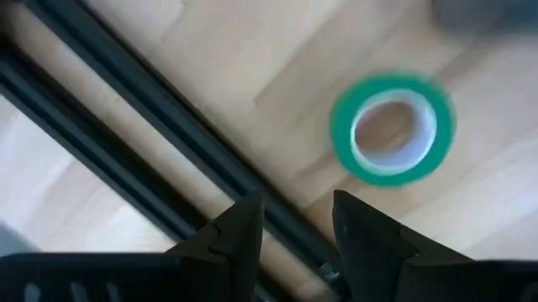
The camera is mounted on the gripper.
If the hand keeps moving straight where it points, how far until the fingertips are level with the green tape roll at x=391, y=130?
0.065 metres
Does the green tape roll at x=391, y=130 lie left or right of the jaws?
Right
